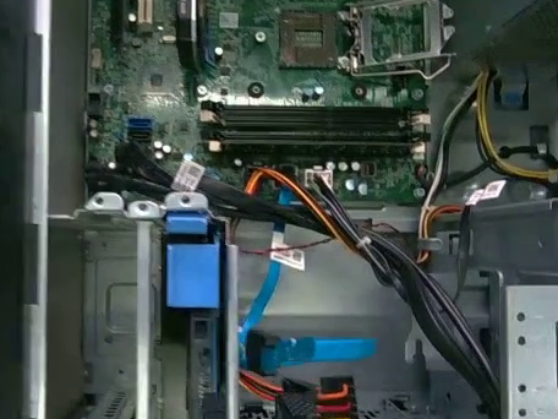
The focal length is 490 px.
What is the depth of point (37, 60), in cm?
19.3
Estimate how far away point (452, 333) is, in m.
0.245
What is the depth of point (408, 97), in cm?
35.3
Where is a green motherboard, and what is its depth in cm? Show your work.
Position in the image: (264, 90)
Edge pixels: (88, 67), (412, 67)
Apparent size = 412 - 88 = 324 px
Actual size ≈ 23.0 cm
Depth = focal length * actual size / apparent size = 490 * 23.0 / 324 = 34.8 cm
